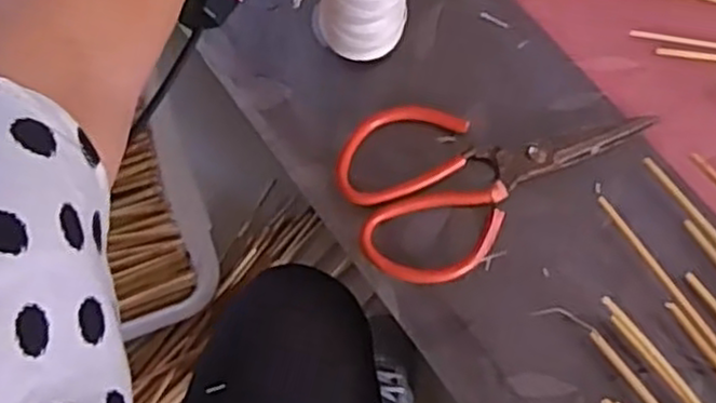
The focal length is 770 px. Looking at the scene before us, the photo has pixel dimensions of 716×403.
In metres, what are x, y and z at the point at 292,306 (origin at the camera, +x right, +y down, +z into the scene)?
(-0.040, 0.064, 0.472)

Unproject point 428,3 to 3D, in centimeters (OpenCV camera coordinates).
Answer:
(4.5, -12.8, 49.8)

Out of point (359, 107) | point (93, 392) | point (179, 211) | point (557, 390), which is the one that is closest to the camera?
point (93, 392)

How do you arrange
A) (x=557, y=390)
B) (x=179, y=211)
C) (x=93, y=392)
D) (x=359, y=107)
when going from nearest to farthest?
(x=93, y=392), (x=557, y=390), (x=359, y=107), (x=179, y=211)

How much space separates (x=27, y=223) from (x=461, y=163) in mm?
283

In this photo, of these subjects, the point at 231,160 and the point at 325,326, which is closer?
the point at 325,326

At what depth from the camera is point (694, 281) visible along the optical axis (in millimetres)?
450

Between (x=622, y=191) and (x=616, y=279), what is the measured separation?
5.2 cm

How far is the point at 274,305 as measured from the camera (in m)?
0.467

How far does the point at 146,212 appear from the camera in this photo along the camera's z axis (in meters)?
0.922

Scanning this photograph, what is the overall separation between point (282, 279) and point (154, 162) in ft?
1.635

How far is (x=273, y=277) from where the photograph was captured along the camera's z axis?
46.9 centimetres

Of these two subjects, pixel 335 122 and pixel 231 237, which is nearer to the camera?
pixel 335 122

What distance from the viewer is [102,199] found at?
29.6 centimetres

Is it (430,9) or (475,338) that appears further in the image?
(430,9)

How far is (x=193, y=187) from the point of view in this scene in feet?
2.809

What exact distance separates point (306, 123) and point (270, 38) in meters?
0.060

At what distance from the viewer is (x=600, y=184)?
46.4 centimetres

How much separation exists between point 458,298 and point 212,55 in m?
0.211

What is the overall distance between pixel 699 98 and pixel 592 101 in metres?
0.063

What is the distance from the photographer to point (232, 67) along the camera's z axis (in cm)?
48.0

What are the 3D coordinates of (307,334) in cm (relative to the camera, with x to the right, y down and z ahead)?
(-3.1, 8.1, 47.4)

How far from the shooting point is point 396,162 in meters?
0.462
